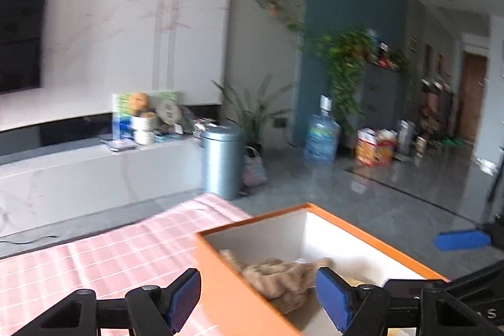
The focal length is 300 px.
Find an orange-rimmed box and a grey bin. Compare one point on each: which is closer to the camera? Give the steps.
Orange-rimmed box: at (305, 232), depth ≈ 50.9 cm
Grey bin: at (224, 143), depth ≈ 158.5 cm
Depths: 50.9 < 158.5
Closer: orange-rimmed box
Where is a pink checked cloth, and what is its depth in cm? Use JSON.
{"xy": [157, 239], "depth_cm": 55.4}
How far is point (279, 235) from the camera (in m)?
0.472
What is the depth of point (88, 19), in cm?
120.5
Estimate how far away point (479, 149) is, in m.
3.444
